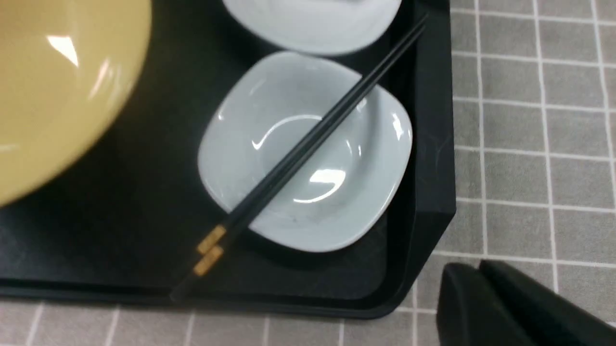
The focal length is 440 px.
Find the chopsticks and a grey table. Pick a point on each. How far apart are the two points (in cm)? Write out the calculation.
Chopsticks: pixel (308, 143), depth ≈ 27.1 cm
Grey table: pixel (529, 168), depth ≈ 30.6 cm
Offset across the image ≈ 15.5 cm
Depth offset = 30.6 - 27.1 = 3.5 cm
Total distance = sqrt(offset across the image^2 + depth offset^2) = sqrt(15.5^2 + 3.5^2) = 15.9 cm
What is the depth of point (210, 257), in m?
0.256
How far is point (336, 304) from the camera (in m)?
0.278
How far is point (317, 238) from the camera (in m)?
0.268
